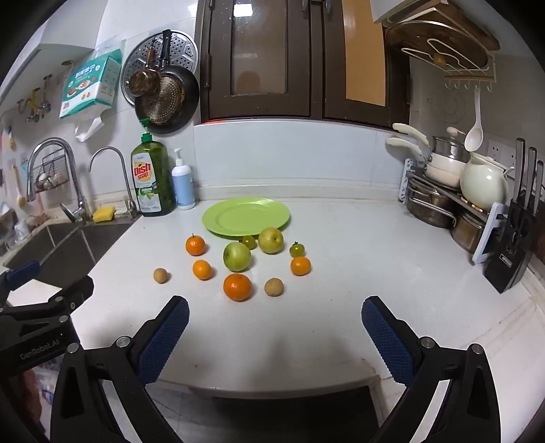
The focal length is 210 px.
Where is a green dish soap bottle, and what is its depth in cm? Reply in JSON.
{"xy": [150, 168], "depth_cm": 49.0}
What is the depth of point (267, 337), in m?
0.25
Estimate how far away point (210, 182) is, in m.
0.66
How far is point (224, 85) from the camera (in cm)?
55.0
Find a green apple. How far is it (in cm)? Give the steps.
Position in the image: (237, 256)
Edges: (226, 246), (246, 267)
Size in the image = sqrt((246 - 226)^2 + (267 - 246)^2) = 29 px
Real size: about 5.0 cm
Distance from the camera = focal length * real size / size in the image = 210 * 5.0 / 29 = 36.2 cm
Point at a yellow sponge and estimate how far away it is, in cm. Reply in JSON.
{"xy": [103, 214], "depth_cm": 57.7}
